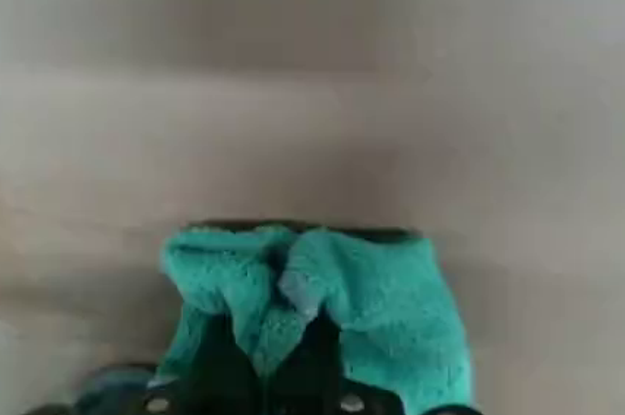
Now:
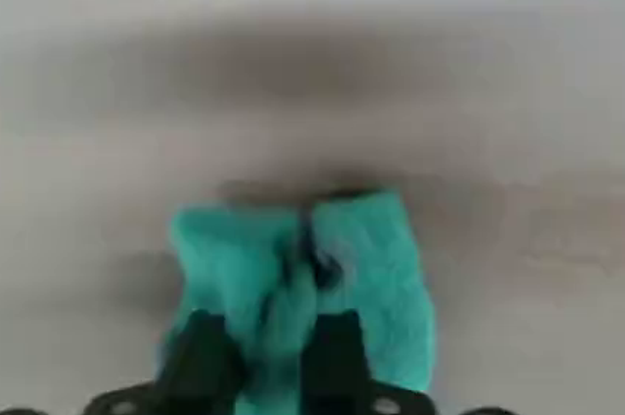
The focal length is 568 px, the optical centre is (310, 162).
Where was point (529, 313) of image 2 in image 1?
out of view
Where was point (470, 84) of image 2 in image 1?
out of view
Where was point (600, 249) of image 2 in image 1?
out of view
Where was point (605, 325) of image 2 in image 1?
out of view
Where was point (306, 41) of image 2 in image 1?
out of view
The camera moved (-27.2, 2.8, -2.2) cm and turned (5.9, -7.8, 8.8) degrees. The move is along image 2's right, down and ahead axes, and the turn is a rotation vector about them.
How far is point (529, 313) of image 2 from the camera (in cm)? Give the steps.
In image 1: out of view, so can't triangulate
Depth ≈ 21.6 cm
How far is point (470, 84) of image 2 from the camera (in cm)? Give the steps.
In image 1: out of view, so can't triangulate
Depth ≈ 19.1 cm
